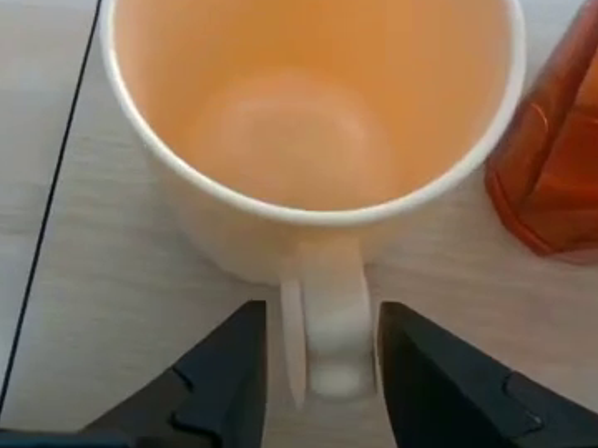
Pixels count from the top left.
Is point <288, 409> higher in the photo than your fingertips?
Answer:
no
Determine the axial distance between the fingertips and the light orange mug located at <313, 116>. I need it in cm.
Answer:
7.8 cm
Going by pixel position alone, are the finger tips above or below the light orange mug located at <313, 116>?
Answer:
below
